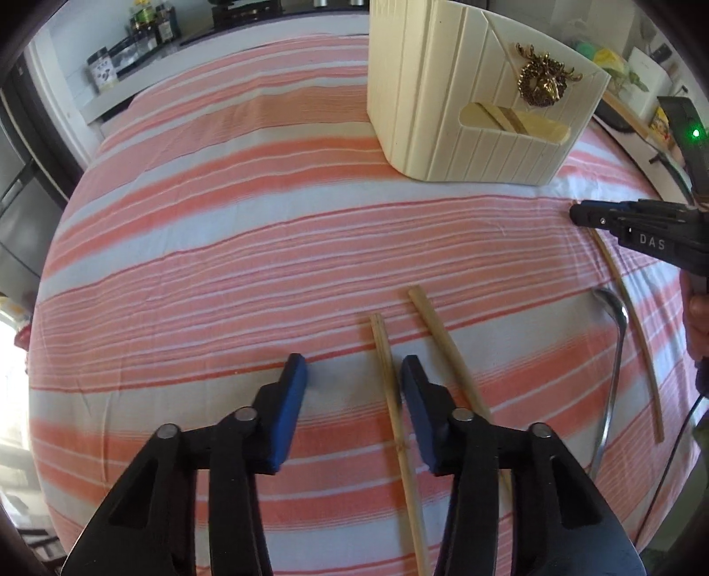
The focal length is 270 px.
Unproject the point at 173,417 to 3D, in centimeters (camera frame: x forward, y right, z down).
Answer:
(10.8, -9.1, 6.4)

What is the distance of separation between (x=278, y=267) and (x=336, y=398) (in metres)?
0.073

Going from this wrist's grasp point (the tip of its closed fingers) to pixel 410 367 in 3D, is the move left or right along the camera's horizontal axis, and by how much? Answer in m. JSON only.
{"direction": "right", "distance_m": 0.023}

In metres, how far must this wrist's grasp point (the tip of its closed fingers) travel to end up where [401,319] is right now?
0.033

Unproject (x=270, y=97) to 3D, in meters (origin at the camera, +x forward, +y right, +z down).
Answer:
(0.226, -0.086, -0.206)

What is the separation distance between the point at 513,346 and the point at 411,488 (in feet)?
0.289

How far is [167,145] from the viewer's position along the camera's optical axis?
0.654 ft

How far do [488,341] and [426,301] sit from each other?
0.130 feet

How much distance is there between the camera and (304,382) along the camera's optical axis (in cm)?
11.3

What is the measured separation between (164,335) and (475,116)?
221 mm

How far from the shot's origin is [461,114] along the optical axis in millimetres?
128

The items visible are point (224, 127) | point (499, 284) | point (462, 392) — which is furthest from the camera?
point (224, 127)

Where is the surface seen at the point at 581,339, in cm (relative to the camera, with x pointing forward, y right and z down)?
(12.6, 14.5, 2.9)

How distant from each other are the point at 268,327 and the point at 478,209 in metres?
0.148

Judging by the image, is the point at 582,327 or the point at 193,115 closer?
the point at 582,327

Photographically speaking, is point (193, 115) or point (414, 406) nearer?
point (414, 406)

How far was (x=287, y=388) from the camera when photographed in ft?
0.298

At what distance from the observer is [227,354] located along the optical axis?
0.403 feet

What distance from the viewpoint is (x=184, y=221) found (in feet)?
0.514

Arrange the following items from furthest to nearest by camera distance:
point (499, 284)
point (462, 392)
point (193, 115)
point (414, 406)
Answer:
point (193, 115) → point (499, 284) → point (462, 392) → point (414, 406)

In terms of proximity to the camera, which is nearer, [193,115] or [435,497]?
[435,497]

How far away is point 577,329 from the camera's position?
0.128 meters

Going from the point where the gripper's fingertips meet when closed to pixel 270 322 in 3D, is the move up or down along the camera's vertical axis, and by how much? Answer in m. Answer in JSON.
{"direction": "up", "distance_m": 0.020}

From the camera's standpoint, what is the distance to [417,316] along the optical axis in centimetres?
13.3

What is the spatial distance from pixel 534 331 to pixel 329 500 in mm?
137

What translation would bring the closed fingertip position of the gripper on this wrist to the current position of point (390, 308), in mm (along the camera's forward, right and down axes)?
(4, 19, -27)

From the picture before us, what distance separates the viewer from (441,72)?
0.330ft
